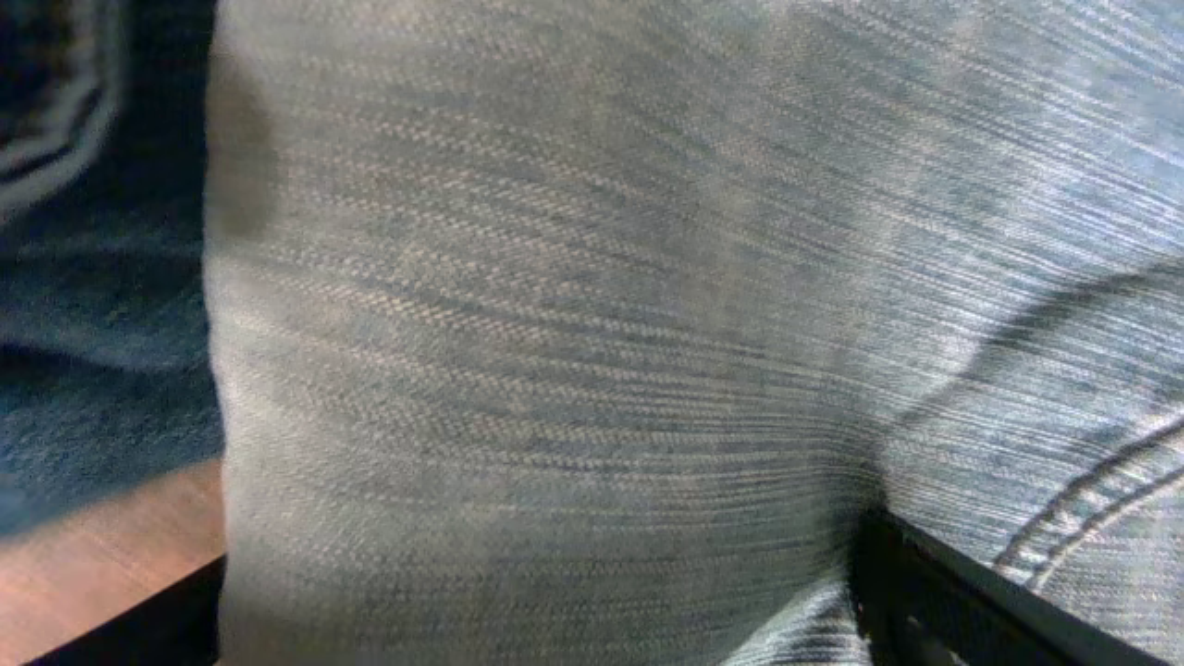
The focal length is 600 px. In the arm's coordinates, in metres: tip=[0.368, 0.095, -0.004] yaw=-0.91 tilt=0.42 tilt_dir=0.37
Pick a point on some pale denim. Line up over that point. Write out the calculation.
Pale denim: at (592, 278)
Where the gripper would land: (587, 547)
Error right in the image ~ -0.004 m
Error up in the image ~ 0.041 m
Image right, in the arm's axes = (cos(yaw), sin(yaw)) = (cos(-0.91), sin(-0.91)) = (0.614, -0.790)
Image up, in the arm's axes = (-sin(yaw), cos(yaw)) = (0.790, 0.614)
Move = error right * image right + error up * image up = -0.004 * (0.614, -0.790) + 0.041 * (0.790, 0.614) = (0.030, 0.028) m
Target = tip + move = (0.368, 0.095) + (0.030, 0.028) = (0.398, 0.123) m
Distance to move = sqrt(0.030**2 + 0.028**2) = 0.041 m
Lined up already (within 0.02 m)? 0.041 >= 0.02, so no
